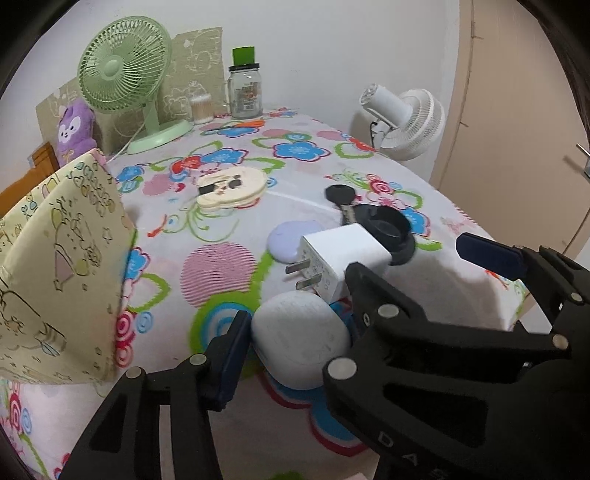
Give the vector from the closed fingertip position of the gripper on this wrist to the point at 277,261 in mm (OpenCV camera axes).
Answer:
(-14, -33, 29)

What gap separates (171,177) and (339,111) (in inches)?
25.87

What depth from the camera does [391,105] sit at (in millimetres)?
525

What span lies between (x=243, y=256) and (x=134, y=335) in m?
0.099

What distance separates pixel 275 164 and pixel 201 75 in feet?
1.512

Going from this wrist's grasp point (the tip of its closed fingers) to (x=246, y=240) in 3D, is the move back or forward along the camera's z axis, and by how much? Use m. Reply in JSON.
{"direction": "forward", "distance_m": 0.043}

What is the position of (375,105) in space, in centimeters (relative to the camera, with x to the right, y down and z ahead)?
(23.3, -45.4, 53.4)

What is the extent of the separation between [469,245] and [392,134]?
0.652m

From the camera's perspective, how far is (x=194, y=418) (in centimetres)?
4.5

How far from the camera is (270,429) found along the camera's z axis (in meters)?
0.087

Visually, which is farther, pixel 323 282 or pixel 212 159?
pixel 212 159

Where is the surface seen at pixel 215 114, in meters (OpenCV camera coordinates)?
(-0.228, -0.403, 0.513)

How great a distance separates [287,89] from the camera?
547 mm

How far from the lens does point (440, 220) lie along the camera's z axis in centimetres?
19.6

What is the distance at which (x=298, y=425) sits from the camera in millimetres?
89

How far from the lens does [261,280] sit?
0.148 m

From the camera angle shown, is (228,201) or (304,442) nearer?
(304,442)

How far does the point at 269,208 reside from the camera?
0.201 metres

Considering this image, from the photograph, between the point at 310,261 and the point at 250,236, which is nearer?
the point at 310,261

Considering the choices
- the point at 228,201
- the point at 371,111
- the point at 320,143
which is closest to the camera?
the point at 228,201

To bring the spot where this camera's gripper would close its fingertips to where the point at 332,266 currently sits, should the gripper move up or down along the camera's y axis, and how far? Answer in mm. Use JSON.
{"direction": "up", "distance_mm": 30}

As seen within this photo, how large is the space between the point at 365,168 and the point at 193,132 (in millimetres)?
377

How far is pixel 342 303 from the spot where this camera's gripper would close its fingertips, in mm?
29

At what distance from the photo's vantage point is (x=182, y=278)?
0.485 feet

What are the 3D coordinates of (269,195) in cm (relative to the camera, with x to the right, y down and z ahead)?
(-2.8, -6.1, 21.5)

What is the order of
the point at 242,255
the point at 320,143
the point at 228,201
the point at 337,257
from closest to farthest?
the point at 337,257
the point at 242,255
the point at 228,201
the point at 320,143

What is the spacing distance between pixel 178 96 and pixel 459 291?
701mm
